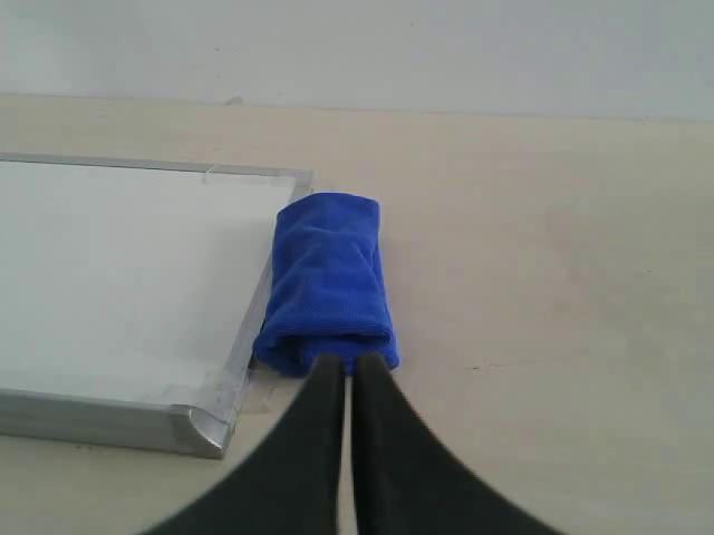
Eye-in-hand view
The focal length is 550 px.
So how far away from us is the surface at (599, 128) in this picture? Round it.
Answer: 0.63 meters.
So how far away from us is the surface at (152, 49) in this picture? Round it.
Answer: 0.65 meters.
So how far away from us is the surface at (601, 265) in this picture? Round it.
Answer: 0.43 meters.
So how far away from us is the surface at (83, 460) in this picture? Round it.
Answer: 0.30 meters.
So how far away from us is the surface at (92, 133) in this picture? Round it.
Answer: 0.62 meters.
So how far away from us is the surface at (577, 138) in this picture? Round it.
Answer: 0.61 meters.
